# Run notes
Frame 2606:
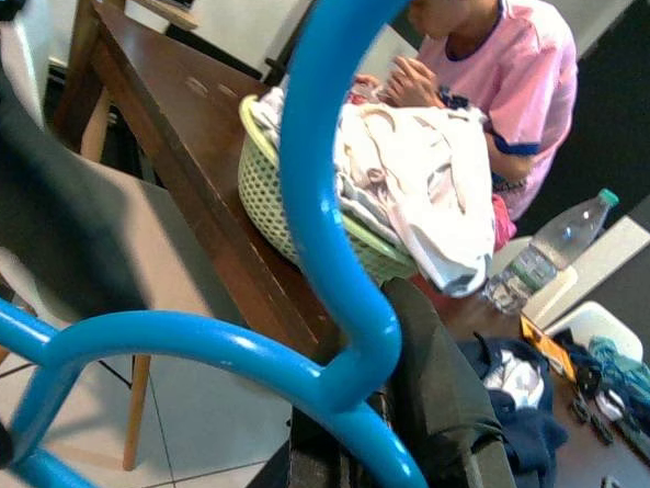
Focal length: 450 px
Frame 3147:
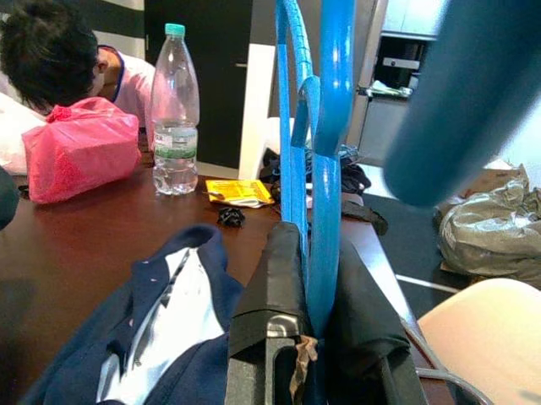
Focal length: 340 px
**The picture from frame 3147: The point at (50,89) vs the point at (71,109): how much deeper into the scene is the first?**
Roughly 16.3 cm.

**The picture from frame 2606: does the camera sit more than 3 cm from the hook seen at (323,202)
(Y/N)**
Y.

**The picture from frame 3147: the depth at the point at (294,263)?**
Roughly 7.5 cm.

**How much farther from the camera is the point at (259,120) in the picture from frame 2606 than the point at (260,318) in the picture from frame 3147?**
36.2 cm.

